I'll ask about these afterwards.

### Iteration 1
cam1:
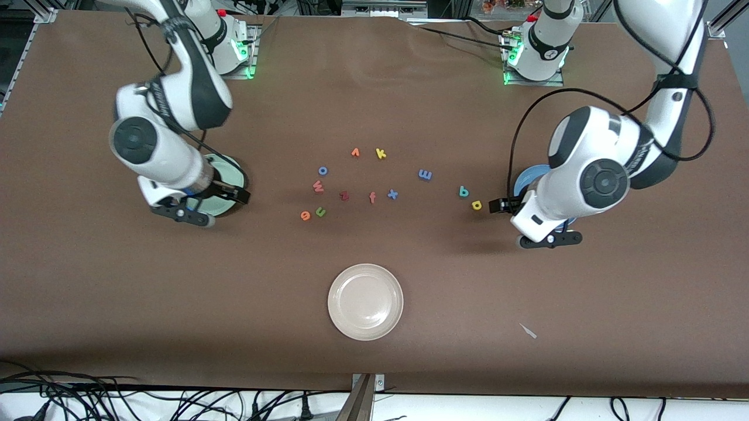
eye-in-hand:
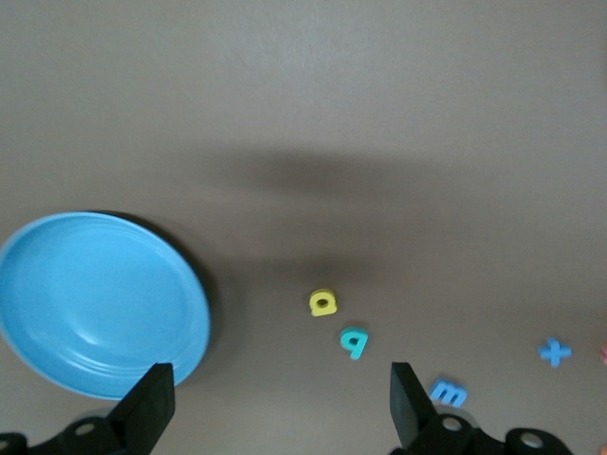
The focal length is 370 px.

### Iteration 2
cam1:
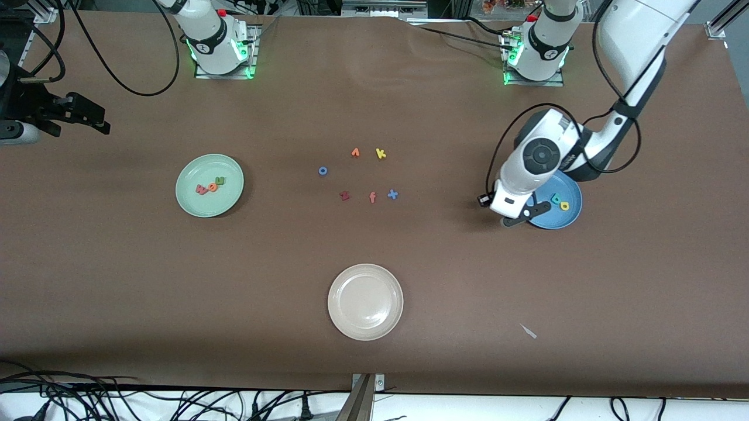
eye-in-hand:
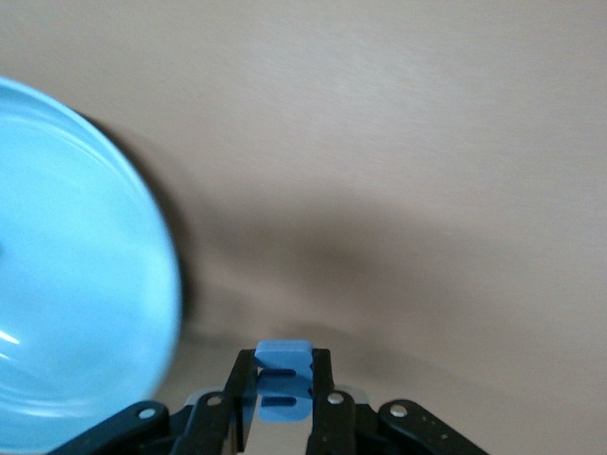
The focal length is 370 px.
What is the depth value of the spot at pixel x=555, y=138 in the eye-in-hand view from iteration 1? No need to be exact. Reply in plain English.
It's roughly 31 cm from the lens.

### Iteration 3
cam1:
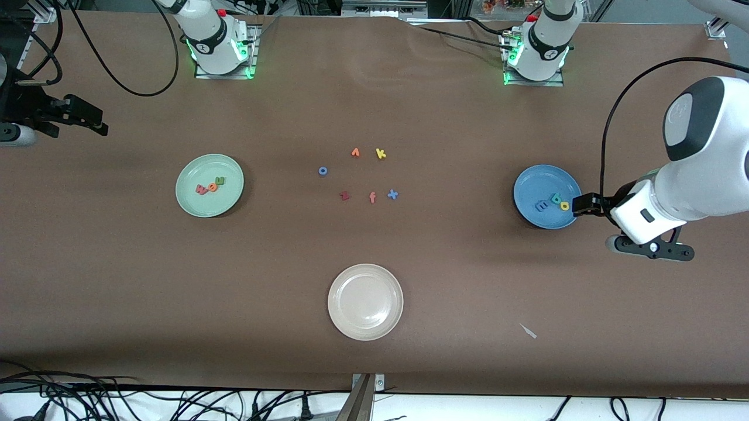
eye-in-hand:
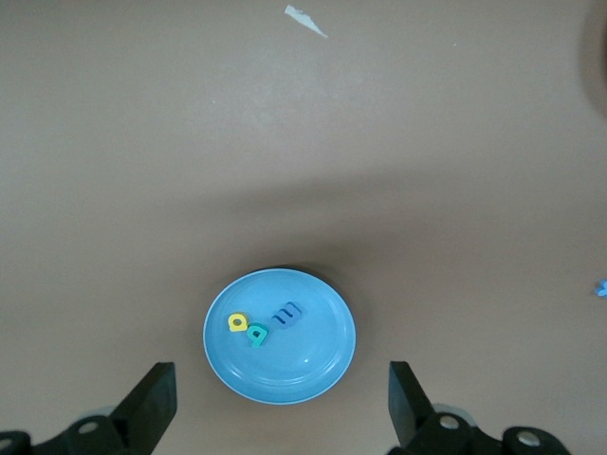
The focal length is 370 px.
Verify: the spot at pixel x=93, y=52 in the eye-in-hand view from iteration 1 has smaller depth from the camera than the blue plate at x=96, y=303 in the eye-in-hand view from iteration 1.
Yes
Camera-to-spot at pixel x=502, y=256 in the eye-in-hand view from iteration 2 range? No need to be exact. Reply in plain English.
The camera is 18 cm from the spot at pixel x=502, y=256 in the eye-in-hand view from iteration 2.
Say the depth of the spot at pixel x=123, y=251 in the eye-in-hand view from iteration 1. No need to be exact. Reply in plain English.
The spot at pixel x=123, y=251 in the eye-in-hand view from iteration 1 sits about 34 cm away.
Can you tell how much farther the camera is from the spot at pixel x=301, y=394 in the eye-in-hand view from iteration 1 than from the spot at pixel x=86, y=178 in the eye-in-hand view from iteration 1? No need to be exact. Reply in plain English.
Roughly 8 cm.
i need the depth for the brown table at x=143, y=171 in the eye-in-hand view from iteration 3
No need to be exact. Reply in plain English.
I'd say 44 cm.
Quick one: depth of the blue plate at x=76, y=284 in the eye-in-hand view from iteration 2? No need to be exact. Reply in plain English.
Looks like 20 cm.
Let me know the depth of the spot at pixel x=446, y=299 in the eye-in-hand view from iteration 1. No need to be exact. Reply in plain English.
Somewhere near 36 cm.
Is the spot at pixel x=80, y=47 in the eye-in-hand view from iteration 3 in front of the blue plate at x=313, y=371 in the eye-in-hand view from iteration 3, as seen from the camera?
Yes
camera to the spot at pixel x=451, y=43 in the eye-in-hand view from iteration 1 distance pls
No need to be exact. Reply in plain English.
About 28 cm.
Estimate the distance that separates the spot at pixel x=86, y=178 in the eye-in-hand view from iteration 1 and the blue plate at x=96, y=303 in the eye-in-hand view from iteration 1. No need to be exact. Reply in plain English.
Close to 12 cm.
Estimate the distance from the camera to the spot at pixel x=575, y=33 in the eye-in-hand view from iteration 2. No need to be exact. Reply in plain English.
Maybe 16 cm.
